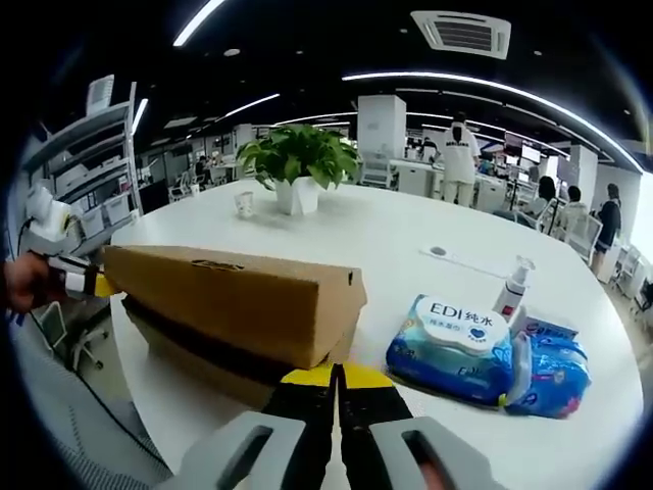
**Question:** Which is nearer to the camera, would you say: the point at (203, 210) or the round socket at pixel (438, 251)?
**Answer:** It looks like the round socket at pixel (438, 251) is nearer.

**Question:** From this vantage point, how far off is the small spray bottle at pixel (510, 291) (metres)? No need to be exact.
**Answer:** About 0.21 meters.

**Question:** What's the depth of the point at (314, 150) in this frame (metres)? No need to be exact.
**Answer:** Roughly 0.58 meters.

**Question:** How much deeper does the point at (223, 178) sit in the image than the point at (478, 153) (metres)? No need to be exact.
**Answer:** The gap is 2.90 meters.

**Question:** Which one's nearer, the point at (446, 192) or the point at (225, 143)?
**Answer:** Closer: the point at (446, 192)

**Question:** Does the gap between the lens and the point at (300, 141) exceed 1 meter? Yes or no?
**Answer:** No

